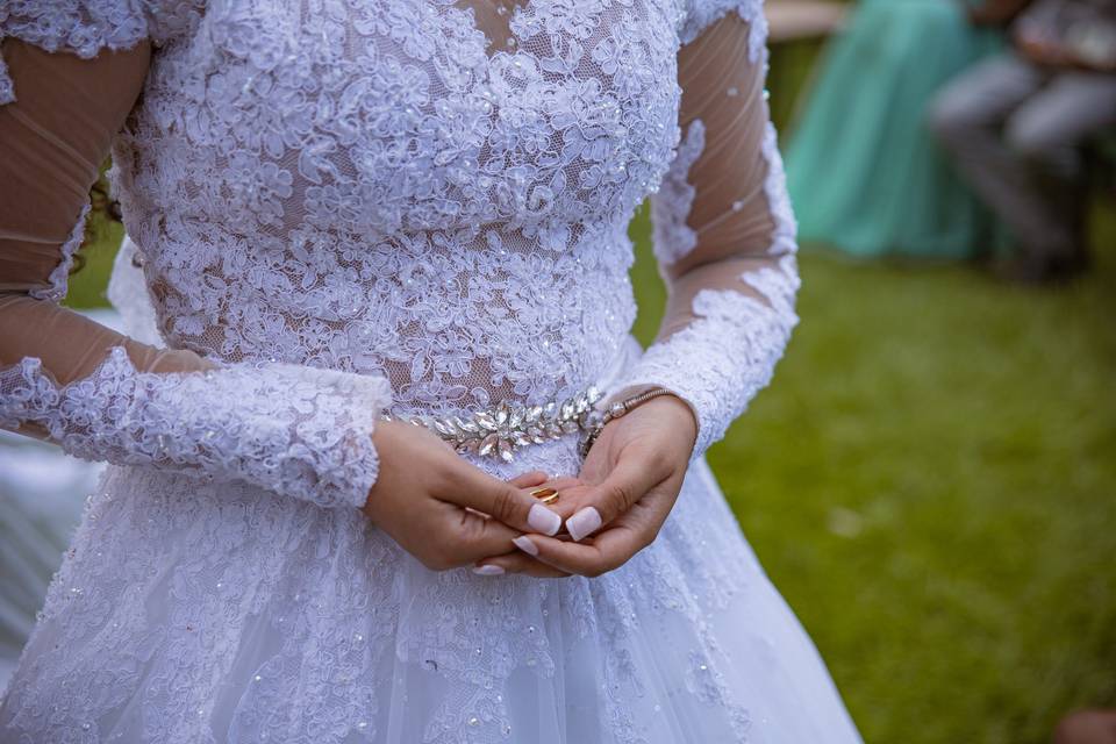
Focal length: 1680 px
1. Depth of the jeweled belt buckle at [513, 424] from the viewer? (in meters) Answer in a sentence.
The distance between the lens and the jeweled belt buckle at [513, 424] is 0.941 m.
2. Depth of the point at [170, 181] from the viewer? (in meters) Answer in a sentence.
The distance between the lens and the point at [170, 181] is 0.883 m.
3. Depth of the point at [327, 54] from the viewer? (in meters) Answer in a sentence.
The distance between the lens and the point at [327, 54] is 0.846 m.
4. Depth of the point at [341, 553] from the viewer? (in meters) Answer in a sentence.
The distance between the lens and the point at [341, 553] is 0.913 m.
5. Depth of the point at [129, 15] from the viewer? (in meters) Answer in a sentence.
The distance between the lens and the point at [129, 15] is 0.828 m.
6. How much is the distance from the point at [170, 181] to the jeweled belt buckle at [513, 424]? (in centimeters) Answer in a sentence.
The 3D distance between the point at [170, 181] and the jeweled belt buckle at [513, 424] comes to 22.8 cm.
